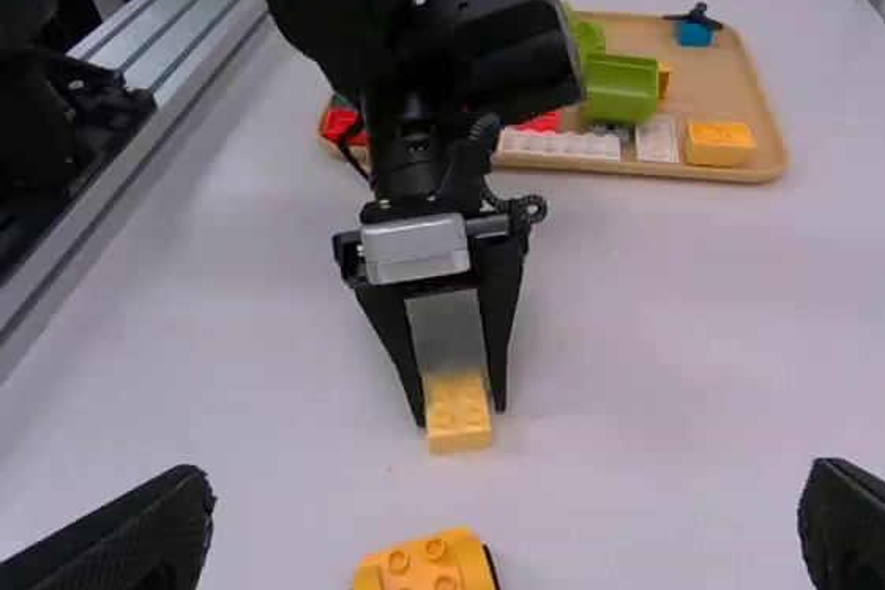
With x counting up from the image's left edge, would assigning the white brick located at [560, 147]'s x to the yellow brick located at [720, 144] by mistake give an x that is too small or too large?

Too small.

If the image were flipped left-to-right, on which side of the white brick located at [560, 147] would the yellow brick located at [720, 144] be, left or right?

Left.

